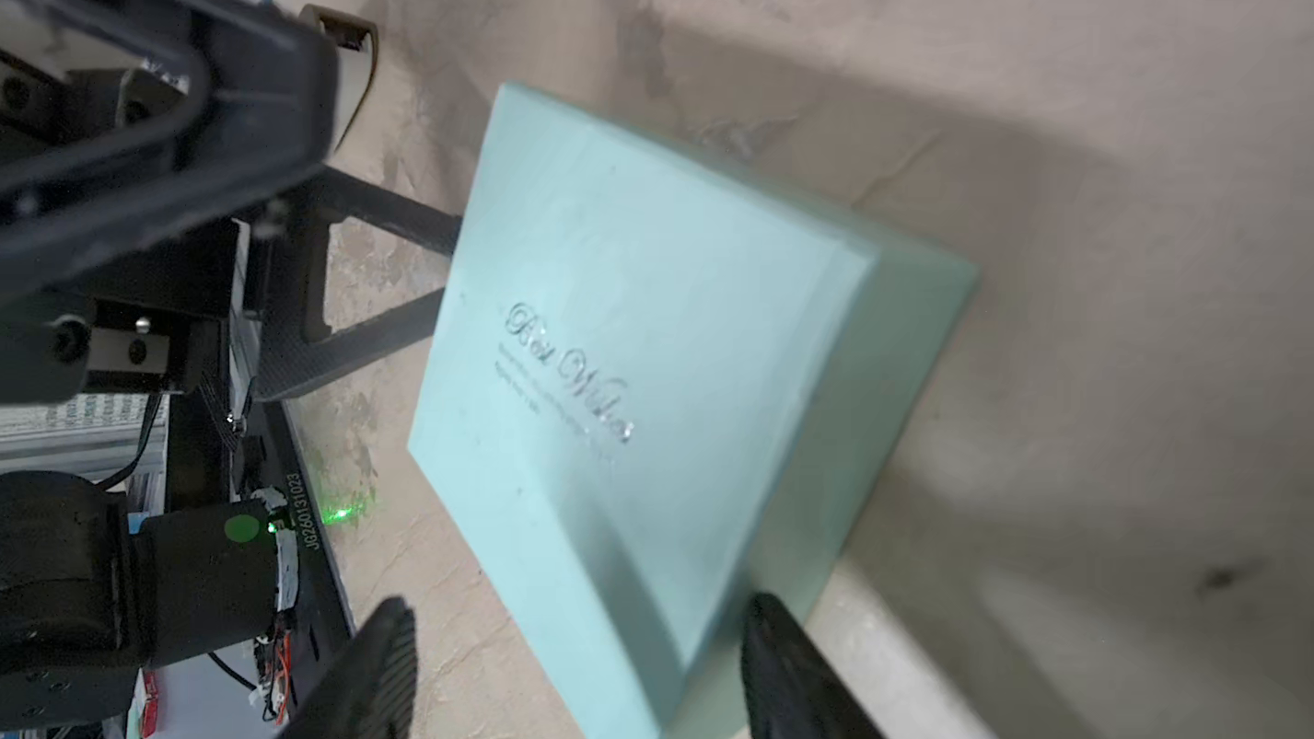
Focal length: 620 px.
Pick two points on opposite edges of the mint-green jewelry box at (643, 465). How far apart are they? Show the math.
Physical size ≈ 9.4 cm
Edge pixels: (425, 374), (840, 549)
Size in pixels = sqrt((840 - 425)^2 + (549 - 374)^2) = 450 px
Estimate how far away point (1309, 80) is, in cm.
7.4
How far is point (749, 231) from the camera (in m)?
0.09
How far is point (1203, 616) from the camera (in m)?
0.08
